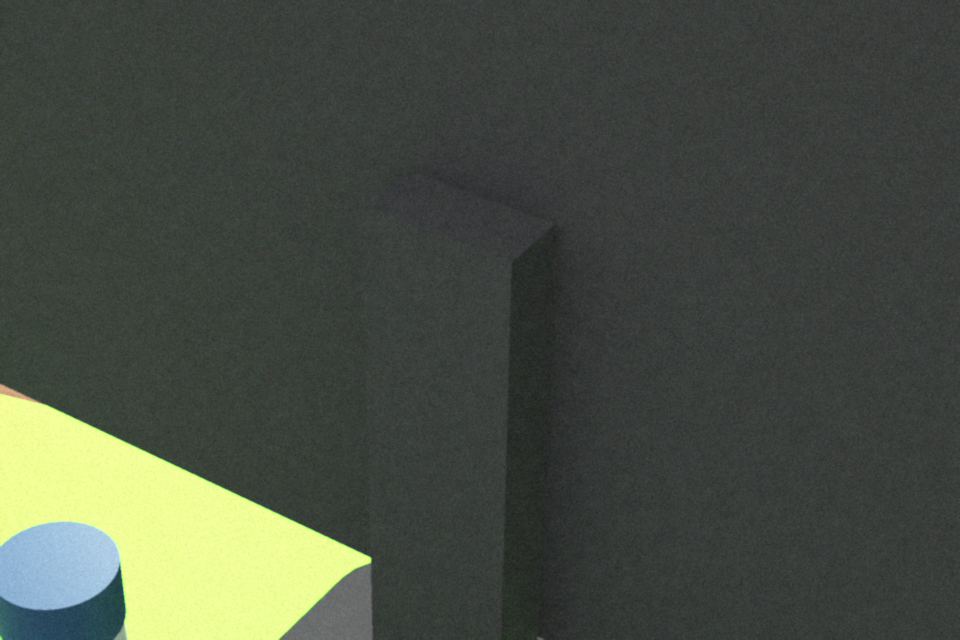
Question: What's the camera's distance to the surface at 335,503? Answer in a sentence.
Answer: The image puts the surface at 335,503 at a depth of 76.7cm.

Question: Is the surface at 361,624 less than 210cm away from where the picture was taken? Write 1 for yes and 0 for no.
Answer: 1

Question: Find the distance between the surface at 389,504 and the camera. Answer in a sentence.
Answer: By my estimate, the surface at 389,504 is 70.6cm from the camera.

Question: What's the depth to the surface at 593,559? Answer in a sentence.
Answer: The z-distance from the camera to the surface at 593,559 is 70.2cm.

